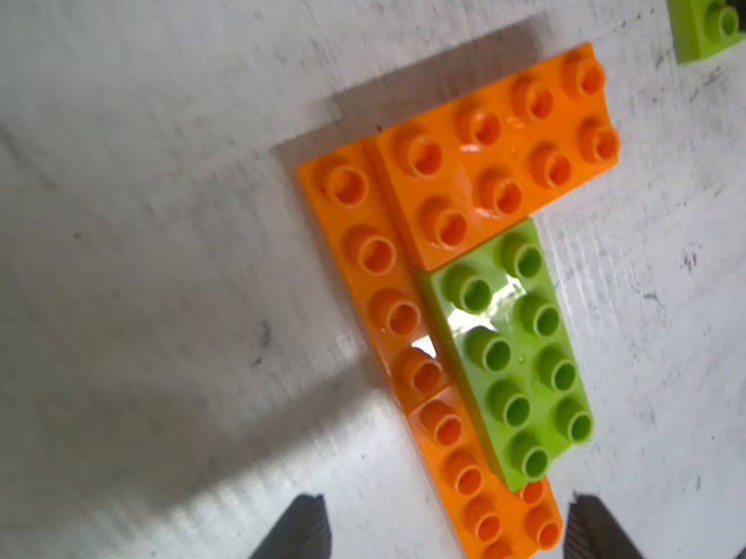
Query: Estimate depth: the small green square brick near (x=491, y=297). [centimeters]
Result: ~11.4 centimeters
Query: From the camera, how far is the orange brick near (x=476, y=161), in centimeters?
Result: ~11.3 centimeters
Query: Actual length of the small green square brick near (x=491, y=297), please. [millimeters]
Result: ~60 millimeters
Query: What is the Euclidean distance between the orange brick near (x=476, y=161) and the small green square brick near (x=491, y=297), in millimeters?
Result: ~30 millimeters
